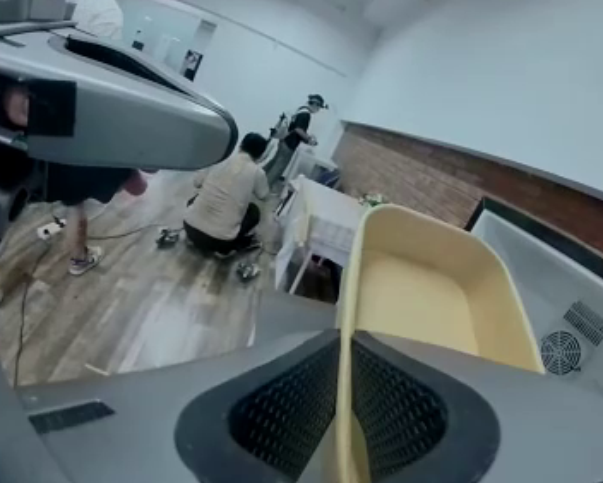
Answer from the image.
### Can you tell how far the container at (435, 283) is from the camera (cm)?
16.2 cm

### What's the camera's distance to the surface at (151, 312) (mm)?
1382 mm

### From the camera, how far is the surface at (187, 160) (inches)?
3.8 in

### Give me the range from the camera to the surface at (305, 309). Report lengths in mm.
741 mm

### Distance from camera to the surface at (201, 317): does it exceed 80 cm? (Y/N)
Y

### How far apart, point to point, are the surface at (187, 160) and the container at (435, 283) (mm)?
162 mm

